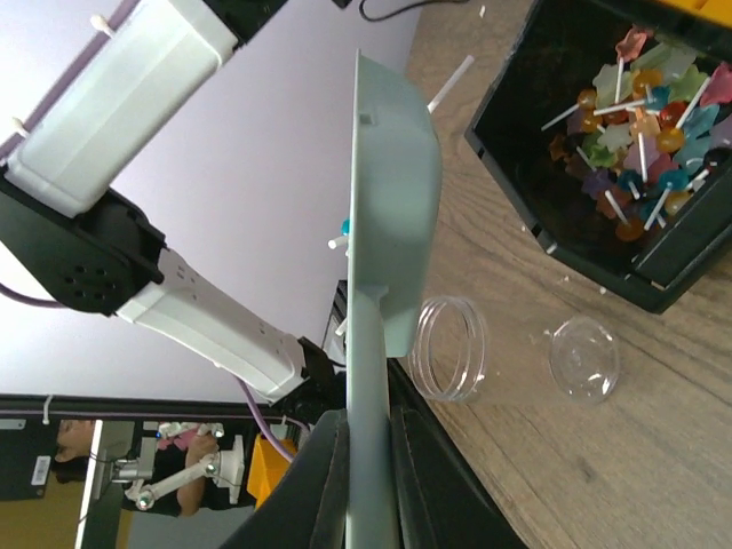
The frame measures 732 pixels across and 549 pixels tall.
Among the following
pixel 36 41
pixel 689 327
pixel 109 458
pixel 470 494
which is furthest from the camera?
pixel 109 458

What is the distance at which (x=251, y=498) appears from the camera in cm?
147.2

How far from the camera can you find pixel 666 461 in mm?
248

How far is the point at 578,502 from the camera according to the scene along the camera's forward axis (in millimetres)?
297

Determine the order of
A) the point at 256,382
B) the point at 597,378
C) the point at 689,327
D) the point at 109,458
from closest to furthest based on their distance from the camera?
the point at 689,327
the point at 597,378
the point at 256,382
the point at 109,458

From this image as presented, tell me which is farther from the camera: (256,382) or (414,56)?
(414,56)

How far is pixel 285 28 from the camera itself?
0.662m

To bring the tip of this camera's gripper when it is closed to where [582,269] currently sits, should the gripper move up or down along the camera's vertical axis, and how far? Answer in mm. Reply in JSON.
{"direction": "up", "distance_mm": 37}

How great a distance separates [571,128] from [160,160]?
1.896 feet

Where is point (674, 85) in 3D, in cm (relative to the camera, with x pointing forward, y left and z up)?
(26.6, -18.7, 11.4)

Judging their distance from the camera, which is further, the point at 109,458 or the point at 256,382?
the point at 109,458

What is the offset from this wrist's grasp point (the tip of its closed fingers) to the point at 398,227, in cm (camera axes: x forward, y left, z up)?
(2.1, -0.8, 4.7)

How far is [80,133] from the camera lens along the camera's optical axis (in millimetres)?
293

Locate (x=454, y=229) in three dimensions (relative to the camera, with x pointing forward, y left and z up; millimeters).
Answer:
(488, -99, 49)

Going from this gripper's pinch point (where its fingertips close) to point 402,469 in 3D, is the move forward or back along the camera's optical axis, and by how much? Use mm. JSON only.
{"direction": "back", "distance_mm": 23}

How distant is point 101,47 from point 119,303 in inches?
7.36

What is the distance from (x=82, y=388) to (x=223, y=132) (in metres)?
0.508

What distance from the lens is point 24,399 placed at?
74.1 cm

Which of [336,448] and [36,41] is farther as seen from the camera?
[36,41]

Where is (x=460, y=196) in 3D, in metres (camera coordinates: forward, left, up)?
(0.487, -0.106, 0.086)

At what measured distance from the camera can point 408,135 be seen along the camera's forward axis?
0.375ft

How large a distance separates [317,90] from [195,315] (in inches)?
17.94

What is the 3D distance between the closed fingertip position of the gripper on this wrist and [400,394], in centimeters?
46.0

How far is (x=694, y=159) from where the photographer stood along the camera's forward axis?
0.816ft

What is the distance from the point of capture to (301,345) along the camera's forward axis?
0.518 m

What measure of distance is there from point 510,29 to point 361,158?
42.1 cm

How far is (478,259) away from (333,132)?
0.405 m
